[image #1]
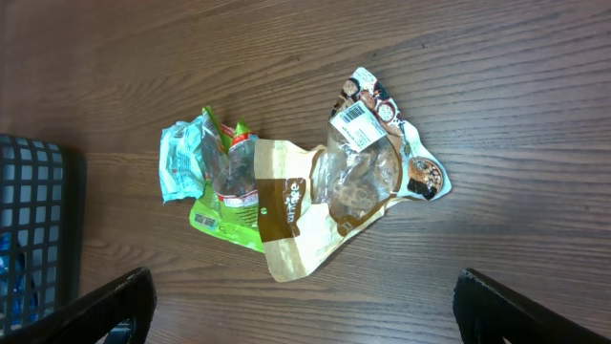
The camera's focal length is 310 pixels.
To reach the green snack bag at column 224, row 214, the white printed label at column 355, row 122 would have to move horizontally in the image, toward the left.
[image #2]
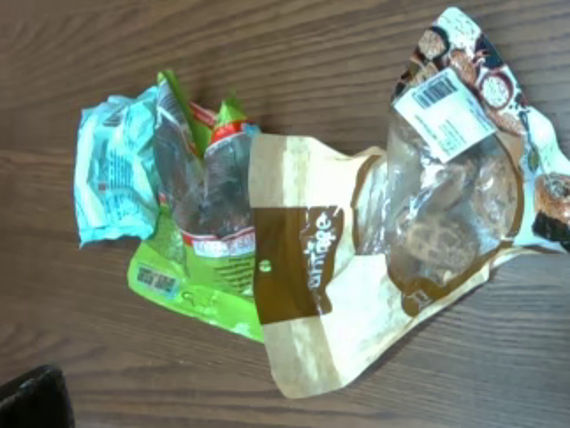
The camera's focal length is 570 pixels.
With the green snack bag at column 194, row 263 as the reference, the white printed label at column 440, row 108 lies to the right in the picture.
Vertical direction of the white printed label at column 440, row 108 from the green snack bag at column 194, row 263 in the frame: up
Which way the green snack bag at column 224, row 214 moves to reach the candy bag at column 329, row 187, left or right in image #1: right.
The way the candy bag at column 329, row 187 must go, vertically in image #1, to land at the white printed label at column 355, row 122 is up.
